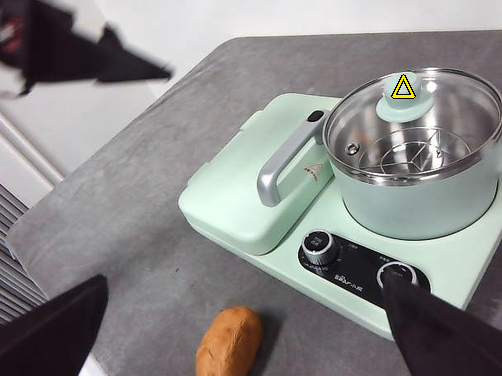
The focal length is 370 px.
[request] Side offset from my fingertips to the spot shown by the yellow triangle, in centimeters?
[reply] right: 13.7 cm
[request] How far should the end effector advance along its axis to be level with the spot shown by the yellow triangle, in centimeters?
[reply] 23.1 cm
